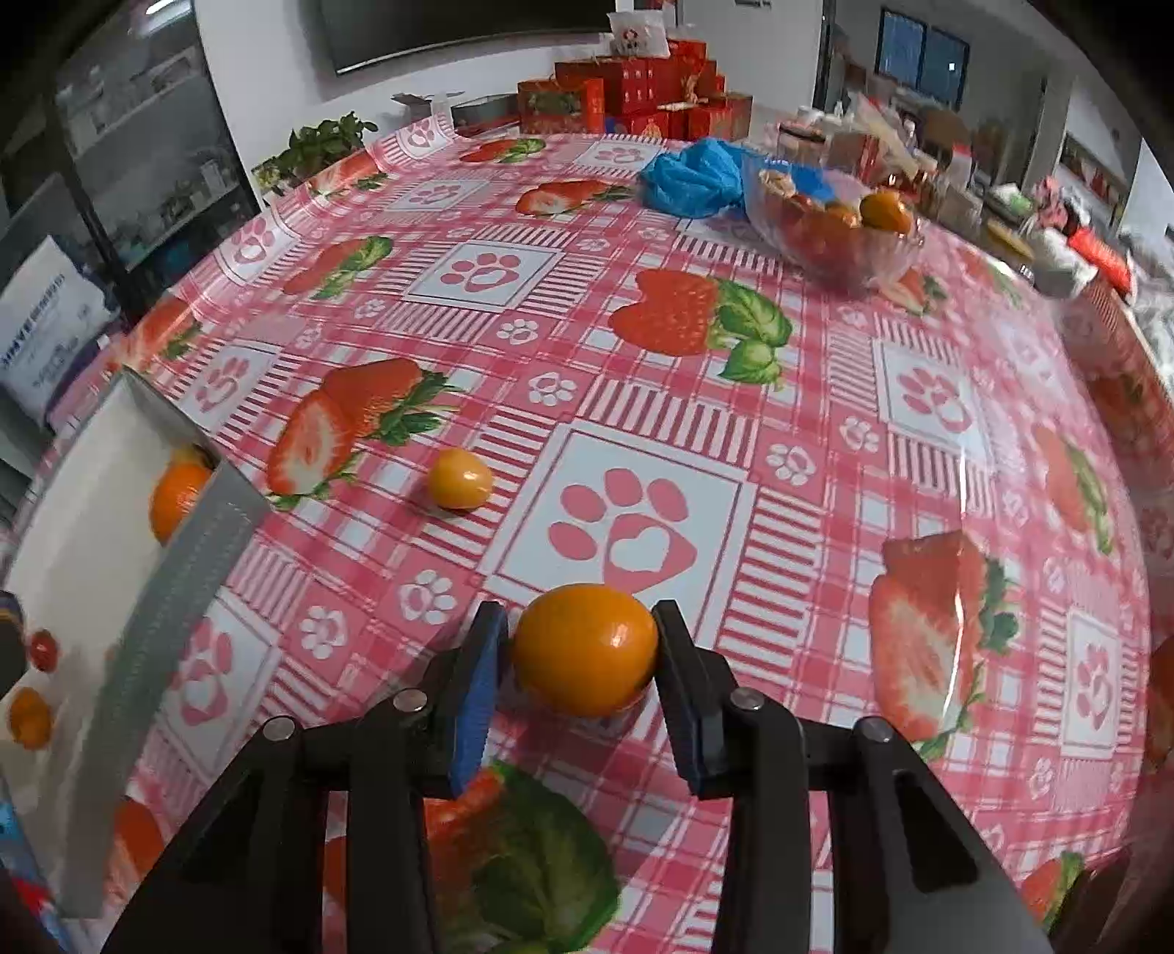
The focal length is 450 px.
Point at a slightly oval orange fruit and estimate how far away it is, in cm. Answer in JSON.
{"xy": [585, 649], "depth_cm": 9.7}
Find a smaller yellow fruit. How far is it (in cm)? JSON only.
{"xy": [459, 478], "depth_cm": 14.1}
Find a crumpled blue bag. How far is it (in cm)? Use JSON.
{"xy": [690, 175], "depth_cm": 24.8}
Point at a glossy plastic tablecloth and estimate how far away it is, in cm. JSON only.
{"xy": [807, 410], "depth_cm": 16.7}
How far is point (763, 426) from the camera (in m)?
0.16
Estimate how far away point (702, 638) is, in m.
0.12
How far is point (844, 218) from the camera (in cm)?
18.6
